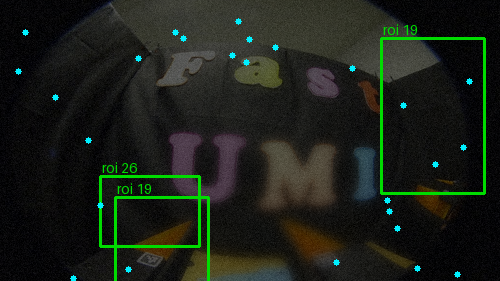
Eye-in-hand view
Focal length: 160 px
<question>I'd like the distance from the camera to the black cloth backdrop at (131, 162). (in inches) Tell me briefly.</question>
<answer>Roughly 21.1 inches from the viewpoint.</answer>
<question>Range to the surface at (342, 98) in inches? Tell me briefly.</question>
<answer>It's about 26.6 inches away.</answer>
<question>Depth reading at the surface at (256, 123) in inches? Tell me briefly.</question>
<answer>About 23.8 inches.</answer>
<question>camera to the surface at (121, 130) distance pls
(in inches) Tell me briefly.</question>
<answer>Roughly 22.4 inches.</answer>
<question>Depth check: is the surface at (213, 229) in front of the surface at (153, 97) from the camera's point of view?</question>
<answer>yes</answer>
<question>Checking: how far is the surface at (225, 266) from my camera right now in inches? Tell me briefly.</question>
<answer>The camera is 16.2 inches from the surface at (225, 266).</answer>
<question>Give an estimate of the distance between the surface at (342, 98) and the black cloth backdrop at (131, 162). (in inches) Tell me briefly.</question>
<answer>roughly 42.0 inches</answer>
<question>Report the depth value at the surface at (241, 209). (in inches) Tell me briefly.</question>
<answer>It's roughly 20.7 inches from the lens.</answer>
